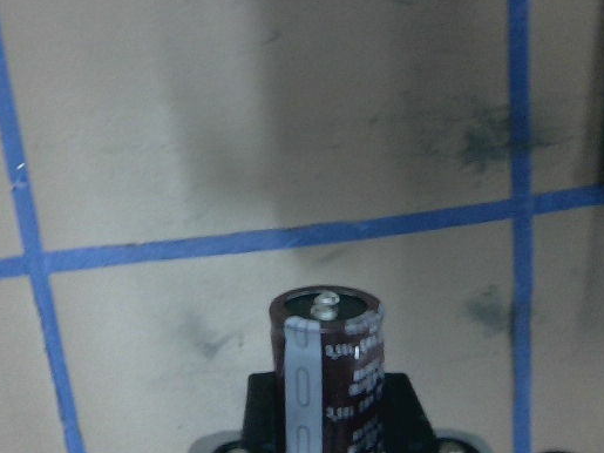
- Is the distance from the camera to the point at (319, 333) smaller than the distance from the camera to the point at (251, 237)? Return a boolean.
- True
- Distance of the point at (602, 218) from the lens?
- 277 mm
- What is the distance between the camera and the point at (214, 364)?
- 287 mm
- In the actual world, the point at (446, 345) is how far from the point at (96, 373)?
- 185 mm
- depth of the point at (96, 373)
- 284 mm
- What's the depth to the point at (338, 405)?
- 140 mm
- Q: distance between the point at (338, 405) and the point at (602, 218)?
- 203 mm
